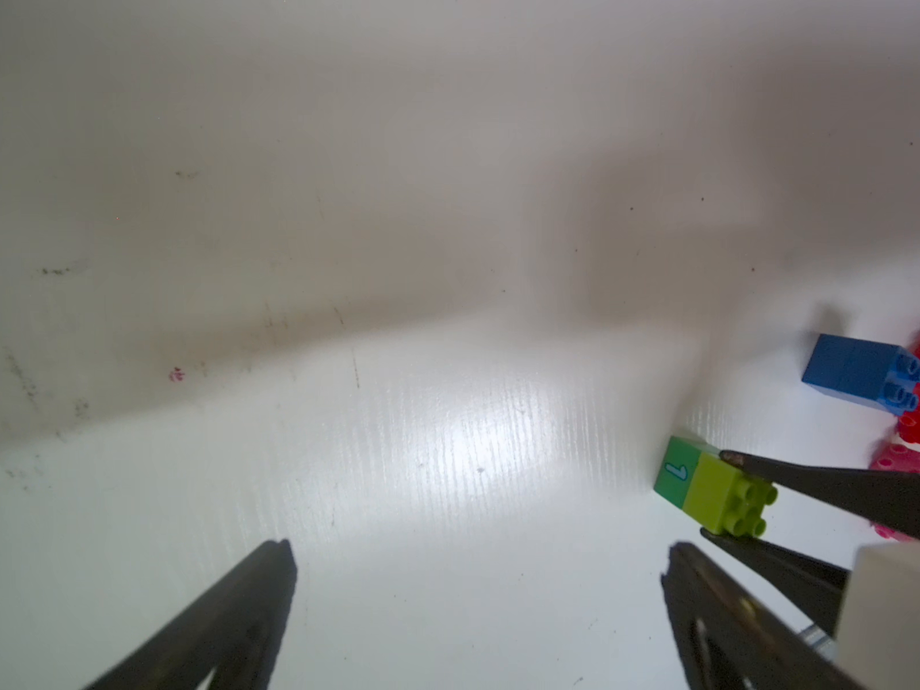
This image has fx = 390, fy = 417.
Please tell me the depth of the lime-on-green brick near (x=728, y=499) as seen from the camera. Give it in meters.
0.187
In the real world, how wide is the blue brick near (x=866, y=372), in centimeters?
3.4
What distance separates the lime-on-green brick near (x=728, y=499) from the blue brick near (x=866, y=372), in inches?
4.8
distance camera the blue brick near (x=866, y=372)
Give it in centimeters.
22.1
